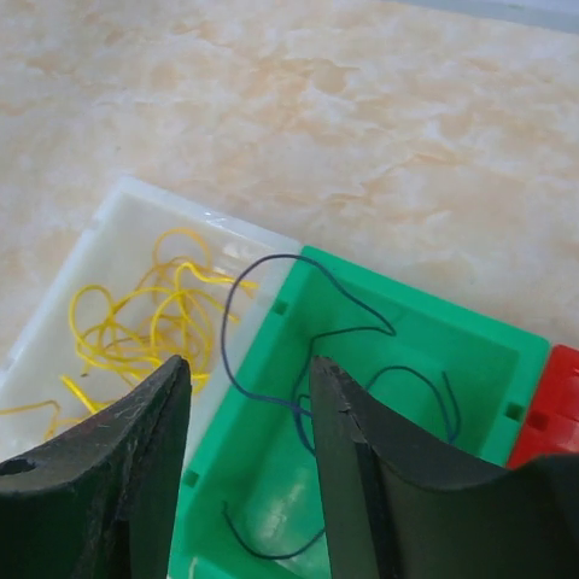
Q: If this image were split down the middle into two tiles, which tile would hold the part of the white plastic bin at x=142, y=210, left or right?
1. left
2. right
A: 1
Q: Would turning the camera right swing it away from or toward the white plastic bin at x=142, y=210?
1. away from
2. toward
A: 1
